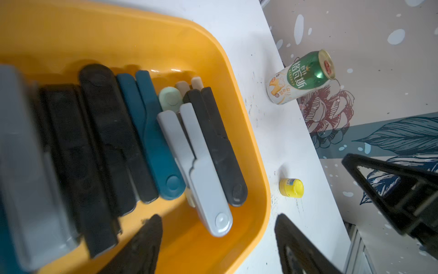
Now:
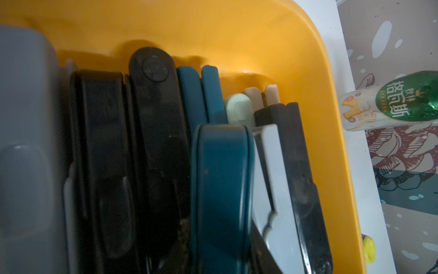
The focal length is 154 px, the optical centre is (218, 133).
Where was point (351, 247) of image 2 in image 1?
[258, 176]
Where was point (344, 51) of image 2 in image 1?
[272, 42]
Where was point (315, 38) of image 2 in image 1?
[212, 42]
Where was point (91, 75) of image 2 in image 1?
[51, 88]
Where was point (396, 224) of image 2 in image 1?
[336, 173]
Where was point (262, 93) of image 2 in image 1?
[189, 84]
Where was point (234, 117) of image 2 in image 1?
[165, 104]
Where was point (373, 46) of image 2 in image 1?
[294, 35]
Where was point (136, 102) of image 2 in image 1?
[87, 101]
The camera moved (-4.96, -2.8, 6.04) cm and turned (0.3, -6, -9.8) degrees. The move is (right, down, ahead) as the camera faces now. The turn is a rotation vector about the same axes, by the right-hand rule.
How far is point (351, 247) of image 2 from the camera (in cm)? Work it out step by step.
Match in image 1: (258, 176)
Lens distortion: small, but non-square pixels can throw off triangulation
Depth by eye ≈ 12.9 cm
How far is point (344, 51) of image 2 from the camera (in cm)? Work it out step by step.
Match in image 1: (272, 42)
Lens distortion: small, but non-square pixels can throw off triangulation
Depth by eye ≈ 32.8 cm
